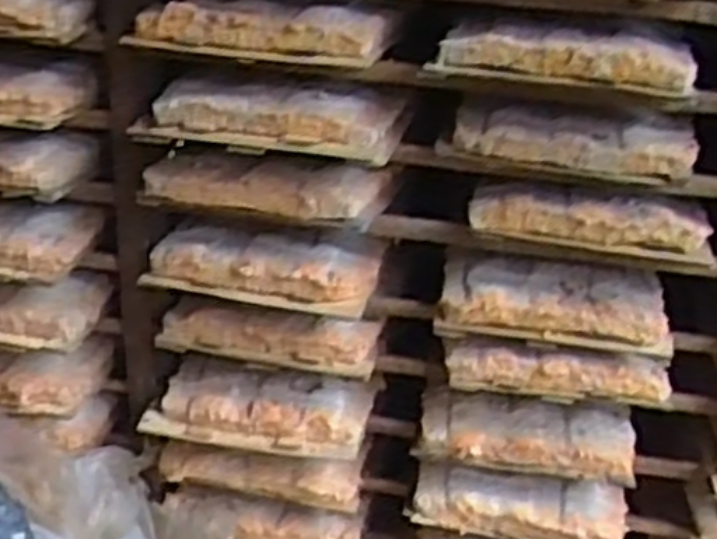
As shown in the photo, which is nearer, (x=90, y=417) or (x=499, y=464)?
(x=499, y=464)

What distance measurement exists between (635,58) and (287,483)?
21.13 inches

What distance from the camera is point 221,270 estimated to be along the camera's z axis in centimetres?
97.6

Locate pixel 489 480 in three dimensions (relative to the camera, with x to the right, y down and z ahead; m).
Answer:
(0.137, 0.222, 1.061)

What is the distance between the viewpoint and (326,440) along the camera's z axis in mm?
1012

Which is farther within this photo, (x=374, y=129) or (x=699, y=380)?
(x=699, y=380)

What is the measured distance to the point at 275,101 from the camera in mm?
905

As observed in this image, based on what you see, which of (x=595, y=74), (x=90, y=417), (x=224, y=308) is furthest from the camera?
(x=90, y=417)

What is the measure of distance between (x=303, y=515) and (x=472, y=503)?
18.7 cm

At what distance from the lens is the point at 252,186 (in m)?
0.937

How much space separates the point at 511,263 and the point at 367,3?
297mm

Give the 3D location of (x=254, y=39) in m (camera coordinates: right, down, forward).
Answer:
(-0.091, -0.200, 0.890)

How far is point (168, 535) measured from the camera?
3.484 ft

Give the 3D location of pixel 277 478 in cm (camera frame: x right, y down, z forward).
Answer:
(-8.4, 21.9, 105.1)

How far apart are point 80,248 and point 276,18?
1.039ft

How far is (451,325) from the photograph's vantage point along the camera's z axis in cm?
97.4

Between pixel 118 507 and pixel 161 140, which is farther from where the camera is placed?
pixel 118 507

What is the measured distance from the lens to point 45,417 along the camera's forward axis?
3.446ft

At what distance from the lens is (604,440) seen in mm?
1026

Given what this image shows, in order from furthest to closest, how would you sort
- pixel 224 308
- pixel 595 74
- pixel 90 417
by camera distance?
pixel 90 417, pixel 224 308, pixel 595 74

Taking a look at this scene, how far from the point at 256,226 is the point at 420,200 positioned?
18.7 cm

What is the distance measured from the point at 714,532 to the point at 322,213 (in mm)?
530

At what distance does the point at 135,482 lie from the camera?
1.061 metres
